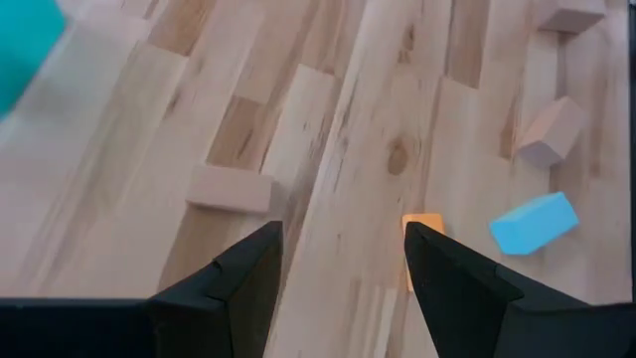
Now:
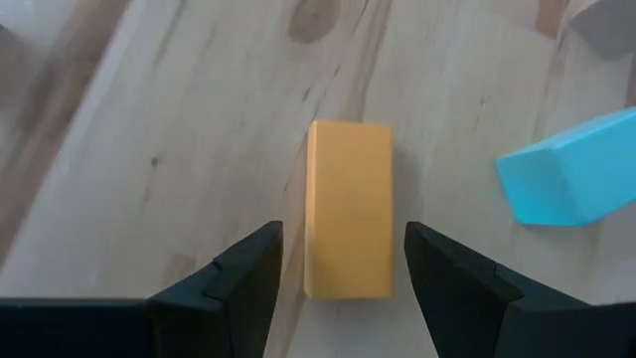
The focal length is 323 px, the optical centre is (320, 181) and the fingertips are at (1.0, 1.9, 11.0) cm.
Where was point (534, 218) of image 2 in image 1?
[510, 251]
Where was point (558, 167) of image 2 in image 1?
[518, 227]
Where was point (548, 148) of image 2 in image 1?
[513, 215]
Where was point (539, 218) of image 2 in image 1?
[512, 250]
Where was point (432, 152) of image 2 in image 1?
[459, 223]
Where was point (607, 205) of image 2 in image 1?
[542, 241]
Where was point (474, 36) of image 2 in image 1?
[471, 163]
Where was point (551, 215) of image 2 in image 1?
[517, 248]
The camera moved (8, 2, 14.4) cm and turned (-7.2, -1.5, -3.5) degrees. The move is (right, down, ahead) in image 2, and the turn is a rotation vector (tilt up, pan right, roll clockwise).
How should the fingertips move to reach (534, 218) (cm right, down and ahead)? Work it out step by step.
Same point in image 1: (510, 251)
Lens distortion: small, but the point shifts too little to triangulate reliably
Depth by eye ≈ 12.7 cm
Right of the camera = (x - centre x) * depth / focal length = (534 - 320) * 12.7 / 323 = 8.4 cm
Down from the camera = (y - centre y) * depth / focal length = (218 - 181) * 12.7 / 323 = 1.5 cm
From the fingertips = (right, down, depth) - fingertips = (8.4, 1.5, 12.7) - (1.0, 1.9, 11.0) = (7.4, -0.4, 1.7) cm
Between the fingers? no
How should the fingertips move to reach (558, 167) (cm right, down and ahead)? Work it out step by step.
Same point in image 1: (518, 227)
Lens distortion: small, but the point shifts too little to triangulate reliably
Depth by eye ≈ 11.2 cm
Right of the camera = (x - centre x) * depth / focal length = (558 - 320) * 11.2 / 323 = 8.3 cm
Down from the camera = (y - centre y) * depth / focal length = (167 - 181) * 11.2 / 323 = -0.5 cm
From the fingertips = (right, down, depth) - fingertips = (8.3, -0.5, 11.2) - (1.0, 1.9, 11.0) = (7.3, -2.4, 0.2) cm
Between the fingers? no
